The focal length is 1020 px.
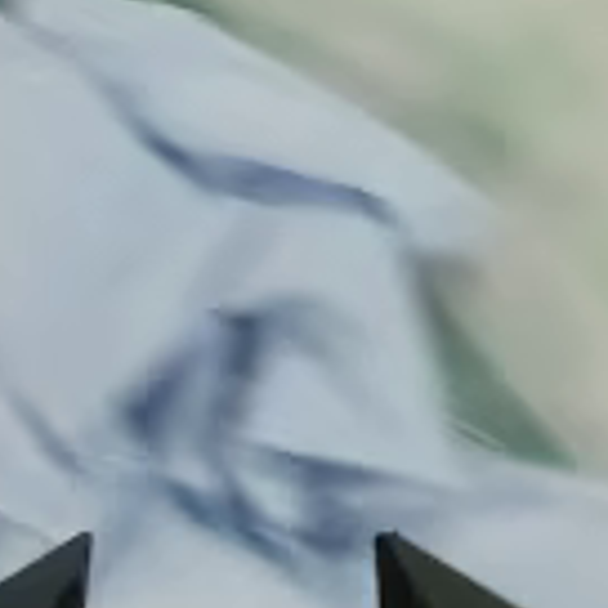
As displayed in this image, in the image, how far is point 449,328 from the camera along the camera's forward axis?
34.2cm

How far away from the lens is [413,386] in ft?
1.122

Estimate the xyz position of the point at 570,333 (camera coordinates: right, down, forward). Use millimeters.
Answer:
(84, 10, 334)

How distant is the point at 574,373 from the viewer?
1.101ft

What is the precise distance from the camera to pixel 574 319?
33.5cm

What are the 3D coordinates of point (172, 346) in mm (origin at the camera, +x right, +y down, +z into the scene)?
(-46, 15, 355)

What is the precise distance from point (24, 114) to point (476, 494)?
20.6cm

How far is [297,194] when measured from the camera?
1.138 ft

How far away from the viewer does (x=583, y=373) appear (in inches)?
13.16

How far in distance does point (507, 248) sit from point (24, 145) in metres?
0.172

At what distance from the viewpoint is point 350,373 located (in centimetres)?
34.5

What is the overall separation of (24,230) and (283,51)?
4.36 inches

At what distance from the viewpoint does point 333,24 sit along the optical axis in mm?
347

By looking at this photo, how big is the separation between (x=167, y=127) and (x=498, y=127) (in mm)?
110

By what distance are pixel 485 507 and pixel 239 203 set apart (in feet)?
0.429

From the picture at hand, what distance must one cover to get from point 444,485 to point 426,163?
10.6 cm

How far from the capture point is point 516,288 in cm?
33.8

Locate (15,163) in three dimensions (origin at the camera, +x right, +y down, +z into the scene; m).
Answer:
(-0.104, -0.051, 0.365)
